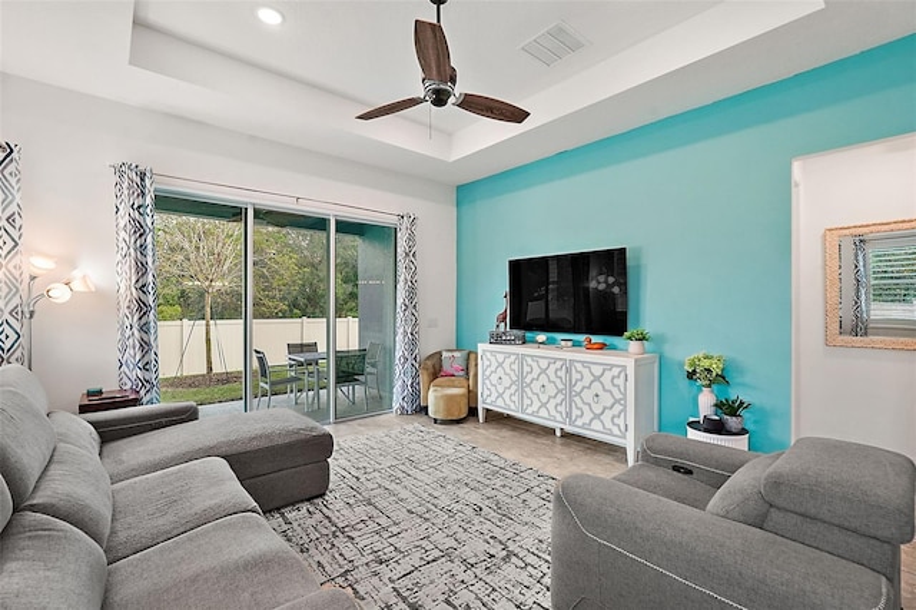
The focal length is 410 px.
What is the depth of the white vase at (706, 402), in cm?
317.2
